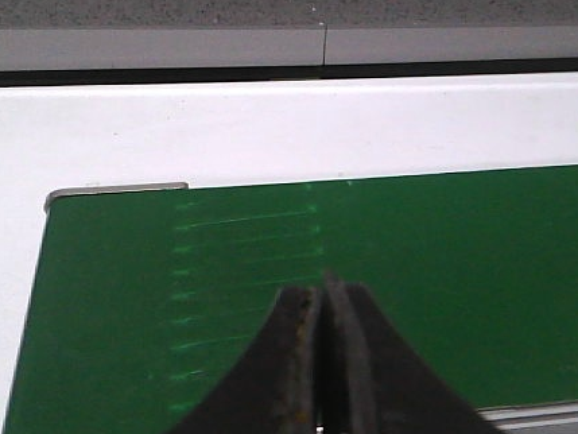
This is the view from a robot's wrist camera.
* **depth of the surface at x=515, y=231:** 14.6 in
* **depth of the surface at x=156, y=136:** 20.4 in
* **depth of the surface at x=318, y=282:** 13.6 in
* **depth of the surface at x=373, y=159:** 19.9 in
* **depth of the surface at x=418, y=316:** 13.2 in
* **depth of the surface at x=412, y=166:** 19.7 in
